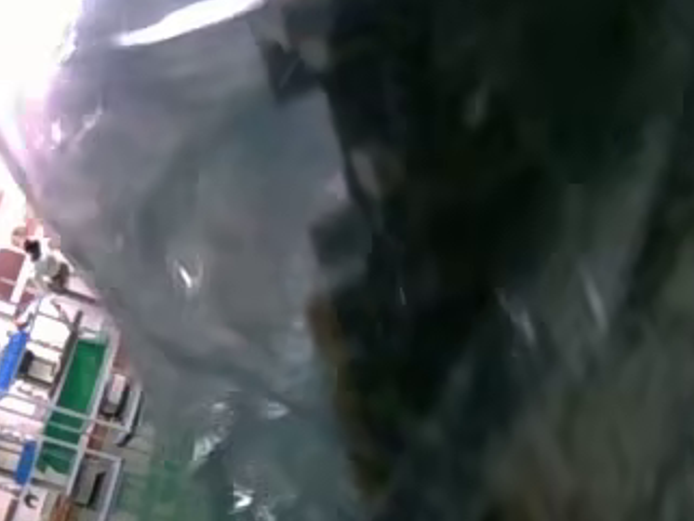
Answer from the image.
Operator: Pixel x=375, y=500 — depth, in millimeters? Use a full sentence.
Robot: Pixel x=375, y=500 has a depth from the camera of 145 mm.
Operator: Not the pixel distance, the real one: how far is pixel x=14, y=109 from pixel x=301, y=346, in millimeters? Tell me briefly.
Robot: Straight-line distance, pixel x=14, y=109 to pixel x=301, y=346: 64 mm.
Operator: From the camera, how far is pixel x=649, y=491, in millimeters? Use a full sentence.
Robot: Relative to the camera, pixel x=649, y=491 sits at a depth of 163 mm.
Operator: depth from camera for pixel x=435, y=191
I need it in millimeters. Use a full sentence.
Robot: Measured from the camera, pixel x=435, y=191 is 145 mm away.
